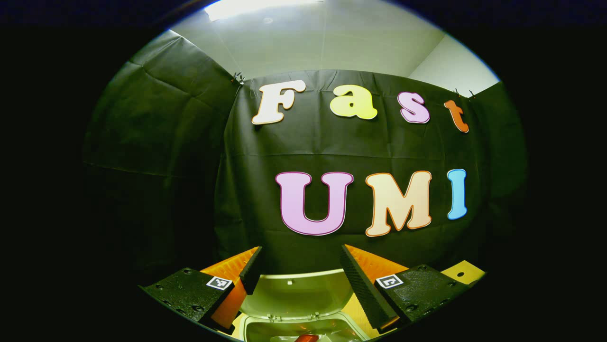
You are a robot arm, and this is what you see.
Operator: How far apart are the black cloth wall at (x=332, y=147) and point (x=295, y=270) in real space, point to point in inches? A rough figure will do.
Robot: around 27 inches
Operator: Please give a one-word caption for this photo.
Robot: Lettering
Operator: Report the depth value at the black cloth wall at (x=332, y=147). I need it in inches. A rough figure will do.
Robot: around 24 inches
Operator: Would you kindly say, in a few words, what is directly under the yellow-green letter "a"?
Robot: The purple letter "U"
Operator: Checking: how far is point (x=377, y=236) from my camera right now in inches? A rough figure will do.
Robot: around 21 inches
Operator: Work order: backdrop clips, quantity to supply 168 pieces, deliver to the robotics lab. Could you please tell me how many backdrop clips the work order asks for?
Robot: 168 pieces
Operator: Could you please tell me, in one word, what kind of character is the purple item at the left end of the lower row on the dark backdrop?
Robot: Letter
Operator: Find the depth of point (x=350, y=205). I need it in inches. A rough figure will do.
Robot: around 22 inches
